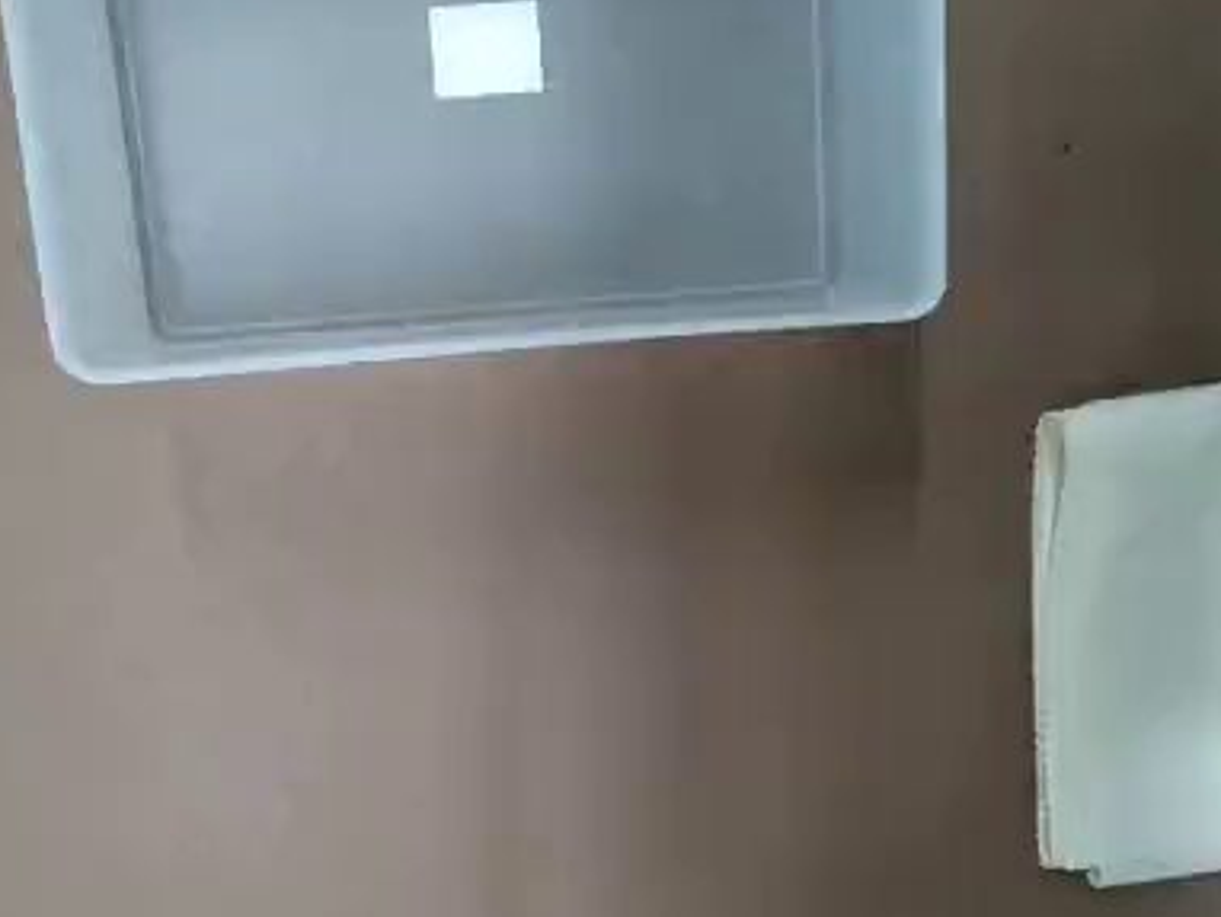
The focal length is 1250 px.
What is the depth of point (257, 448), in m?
0.550
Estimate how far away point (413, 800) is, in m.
0.589
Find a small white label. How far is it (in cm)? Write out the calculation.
Position in the image: (487, 43)
Edges: (432, 55), (537, 46)
Apparent size = sqrt((537 - 432)^2 + (55 - 46)^2) = 105 px
Physical size ≈ 4.4 cm
Distance from the camera = focal length * physical size / apparent size = 1250 * 4.4 / 105 = 52.4 cm
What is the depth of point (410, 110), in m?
0.524
